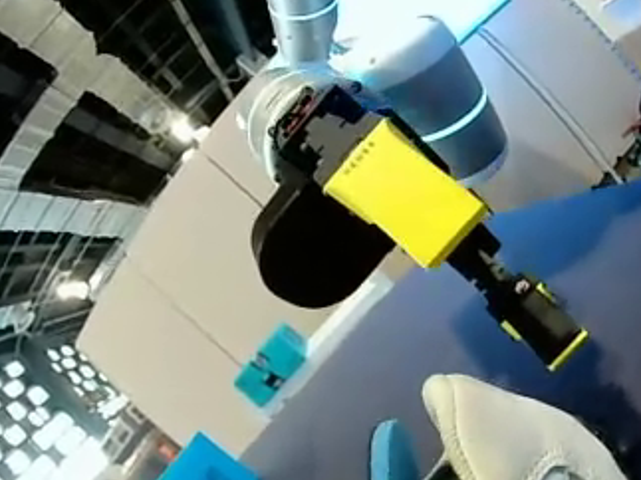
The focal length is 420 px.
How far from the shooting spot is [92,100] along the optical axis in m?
4.93

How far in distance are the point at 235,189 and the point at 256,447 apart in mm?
1568

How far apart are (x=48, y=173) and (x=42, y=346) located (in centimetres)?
329.2

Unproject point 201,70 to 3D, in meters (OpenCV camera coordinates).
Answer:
(-1.885, -2.694, 5.998)

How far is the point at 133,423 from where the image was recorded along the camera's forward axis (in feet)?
12.36

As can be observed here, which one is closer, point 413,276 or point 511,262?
point 511,262

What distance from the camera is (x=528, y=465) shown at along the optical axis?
85mm

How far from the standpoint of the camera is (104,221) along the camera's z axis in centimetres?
627.4

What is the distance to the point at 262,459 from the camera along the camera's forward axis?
0.72m

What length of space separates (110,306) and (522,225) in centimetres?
251.0

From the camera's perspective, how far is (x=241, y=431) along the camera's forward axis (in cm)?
237.2

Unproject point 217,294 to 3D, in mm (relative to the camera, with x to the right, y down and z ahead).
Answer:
(-579, 284, 2291)

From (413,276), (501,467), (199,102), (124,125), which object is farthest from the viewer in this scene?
(199,102)

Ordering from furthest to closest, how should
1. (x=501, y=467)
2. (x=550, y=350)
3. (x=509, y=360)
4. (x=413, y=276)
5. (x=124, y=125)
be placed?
(x=124, y=125), (x=413, y=276), (x=509, y=360), (x=550, y=350), (x=501, y=467)

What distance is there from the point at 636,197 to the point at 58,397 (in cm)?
797.4

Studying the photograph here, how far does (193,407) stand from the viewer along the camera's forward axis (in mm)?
2407

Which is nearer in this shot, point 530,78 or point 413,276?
point 413,276

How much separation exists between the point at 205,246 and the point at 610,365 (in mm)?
2220

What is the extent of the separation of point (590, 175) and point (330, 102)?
2.48 meters

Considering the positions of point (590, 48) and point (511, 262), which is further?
point (590, 48)

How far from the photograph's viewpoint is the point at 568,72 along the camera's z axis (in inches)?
80.46

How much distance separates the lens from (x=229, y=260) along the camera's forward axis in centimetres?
225.5

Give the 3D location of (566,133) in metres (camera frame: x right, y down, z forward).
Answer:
(1.351, -0.688, 2.070)
